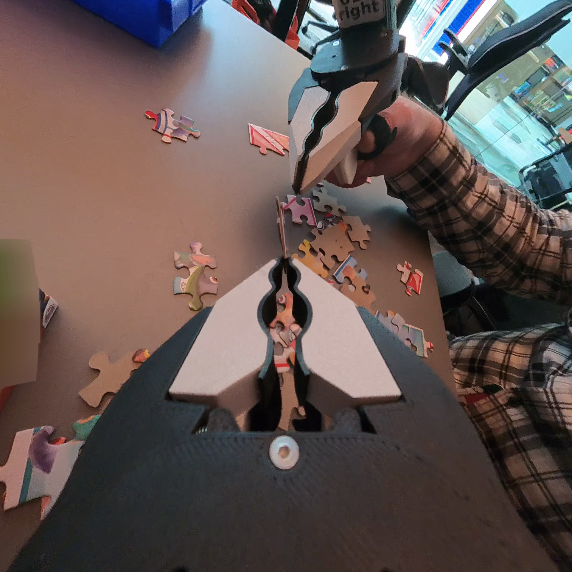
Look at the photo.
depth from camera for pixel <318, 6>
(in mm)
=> 2644 mm
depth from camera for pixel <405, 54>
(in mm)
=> 187 mm
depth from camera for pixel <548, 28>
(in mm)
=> 1284 mm
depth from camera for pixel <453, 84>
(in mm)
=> 3062 mm
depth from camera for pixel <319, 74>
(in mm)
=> 206 mm
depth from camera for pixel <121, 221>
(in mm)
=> 194 mm
